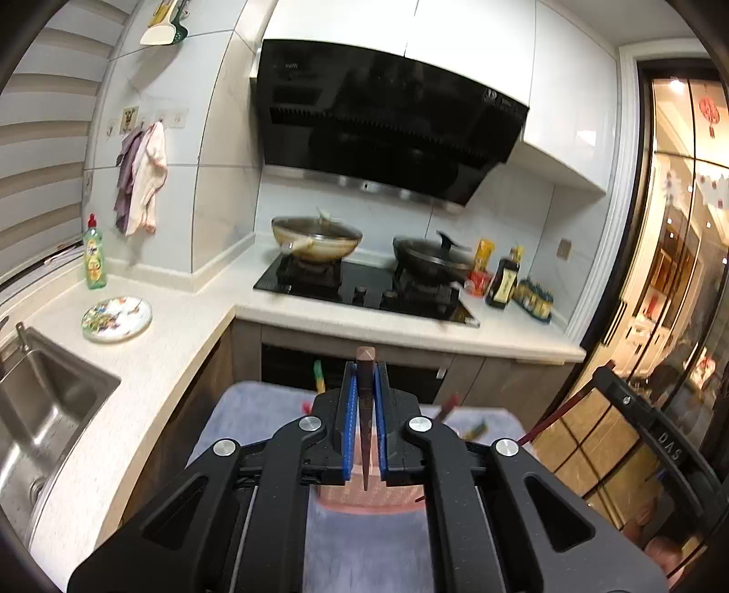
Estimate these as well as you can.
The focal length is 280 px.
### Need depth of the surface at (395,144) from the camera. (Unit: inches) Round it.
37 in

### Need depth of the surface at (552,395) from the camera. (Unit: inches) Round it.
39 in

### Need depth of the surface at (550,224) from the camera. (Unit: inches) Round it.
48 in

